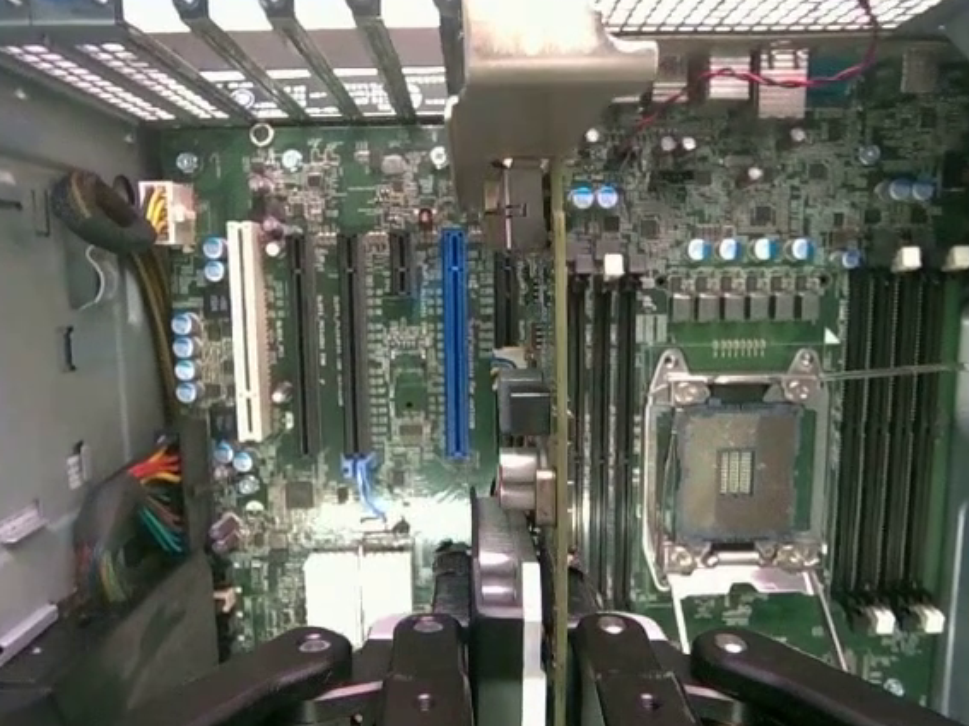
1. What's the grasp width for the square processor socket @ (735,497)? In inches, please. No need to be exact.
2in
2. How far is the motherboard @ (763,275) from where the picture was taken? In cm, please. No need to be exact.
27cm
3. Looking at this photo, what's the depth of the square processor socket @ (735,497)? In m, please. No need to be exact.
0.28m
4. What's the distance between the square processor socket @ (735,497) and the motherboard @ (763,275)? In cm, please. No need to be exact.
9cm
